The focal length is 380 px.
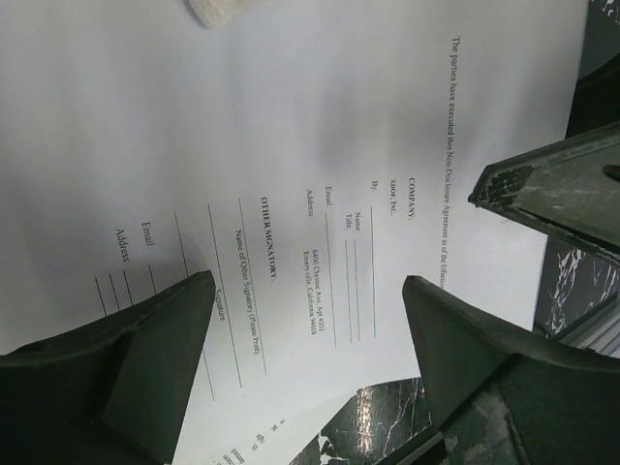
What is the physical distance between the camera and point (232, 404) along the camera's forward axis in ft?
0.560

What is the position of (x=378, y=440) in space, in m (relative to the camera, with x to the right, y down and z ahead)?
(0.044, 0.134, 0.246)

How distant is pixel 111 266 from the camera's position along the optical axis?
5.13 inches

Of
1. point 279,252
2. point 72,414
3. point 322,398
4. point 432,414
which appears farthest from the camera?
point 322,398

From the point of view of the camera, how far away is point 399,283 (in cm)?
22.5

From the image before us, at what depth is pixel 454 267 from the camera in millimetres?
254

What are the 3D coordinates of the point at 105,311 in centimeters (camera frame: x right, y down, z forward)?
(-7.2, 2.6, 13.1)

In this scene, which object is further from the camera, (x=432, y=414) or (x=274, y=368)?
(x=274, y=368)

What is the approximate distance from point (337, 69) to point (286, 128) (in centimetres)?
3.8

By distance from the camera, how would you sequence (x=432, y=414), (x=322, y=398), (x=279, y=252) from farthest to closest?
(x=322, y=398)
(x=279, y=252)
(x=432, y=414)

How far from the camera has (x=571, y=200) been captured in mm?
118

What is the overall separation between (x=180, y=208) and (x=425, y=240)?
15.0cm

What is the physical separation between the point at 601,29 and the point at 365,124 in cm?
30.5

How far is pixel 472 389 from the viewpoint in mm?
88

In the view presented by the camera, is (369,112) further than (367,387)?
No

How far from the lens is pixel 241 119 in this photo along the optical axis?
14.9 cm

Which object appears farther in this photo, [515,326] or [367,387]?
[367,387]

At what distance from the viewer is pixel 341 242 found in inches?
7.54

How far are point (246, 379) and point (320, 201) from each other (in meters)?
0.089

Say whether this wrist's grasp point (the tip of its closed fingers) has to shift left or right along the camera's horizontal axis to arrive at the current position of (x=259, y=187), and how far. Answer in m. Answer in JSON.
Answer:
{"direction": "left", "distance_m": 0.020}

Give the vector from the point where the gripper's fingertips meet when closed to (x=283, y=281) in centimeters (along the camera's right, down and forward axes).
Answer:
(-1.1, 0.2, 2.6)

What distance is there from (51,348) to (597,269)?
1.829 ft

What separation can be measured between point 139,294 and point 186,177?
46 millimetres

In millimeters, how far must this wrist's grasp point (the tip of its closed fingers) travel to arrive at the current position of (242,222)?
37

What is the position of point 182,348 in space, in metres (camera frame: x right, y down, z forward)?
(-0.040, 0.035, 0.118)

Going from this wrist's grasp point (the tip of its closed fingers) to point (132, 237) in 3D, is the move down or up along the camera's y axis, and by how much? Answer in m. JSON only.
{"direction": "up", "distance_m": 0.019}

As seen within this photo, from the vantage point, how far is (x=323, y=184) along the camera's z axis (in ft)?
0.584
